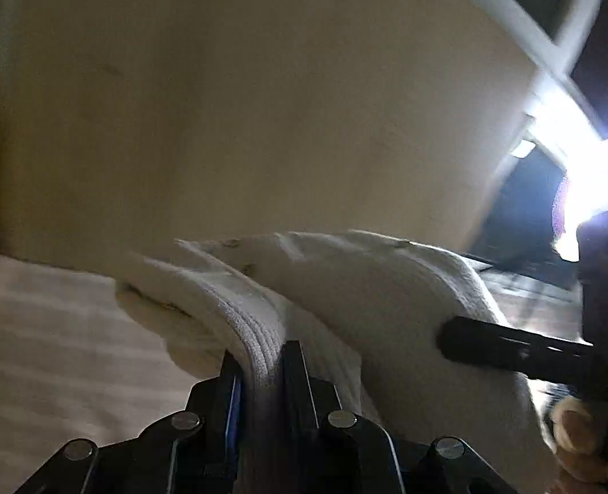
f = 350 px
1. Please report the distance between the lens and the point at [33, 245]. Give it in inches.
11.2
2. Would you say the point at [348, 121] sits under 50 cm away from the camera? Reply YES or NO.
YES
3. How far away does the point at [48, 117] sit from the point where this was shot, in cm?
23.1
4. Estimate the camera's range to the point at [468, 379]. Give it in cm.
12.3
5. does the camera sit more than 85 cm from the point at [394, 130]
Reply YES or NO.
NO
